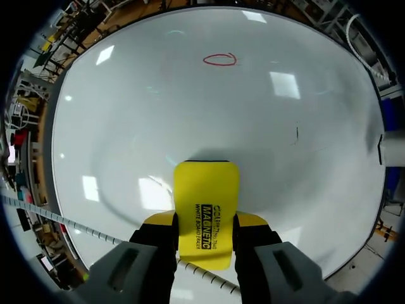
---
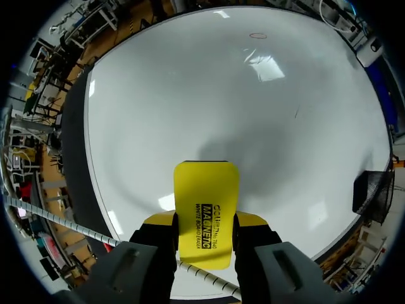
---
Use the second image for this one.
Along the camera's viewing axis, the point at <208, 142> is 15.7 cm out.
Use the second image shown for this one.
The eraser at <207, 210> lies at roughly 9.2 cm from the camera.
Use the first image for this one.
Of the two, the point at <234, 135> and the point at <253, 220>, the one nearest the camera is the point at <253, 220>.
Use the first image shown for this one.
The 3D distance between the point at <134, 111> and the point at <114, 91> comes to 5.4 cm.
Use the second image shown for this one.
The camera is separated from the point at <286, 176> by 14.5 cm.
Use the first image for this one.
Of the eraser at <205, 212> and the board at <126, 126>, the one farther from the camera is the board.
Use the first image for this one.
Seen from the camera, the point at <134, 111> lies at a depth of 12.8 cm.
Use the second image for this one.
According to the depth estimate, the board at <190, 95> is 16.2 cm from the camera.
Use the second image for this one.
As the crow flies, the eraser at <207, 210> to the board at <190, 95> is 13.9 cm.
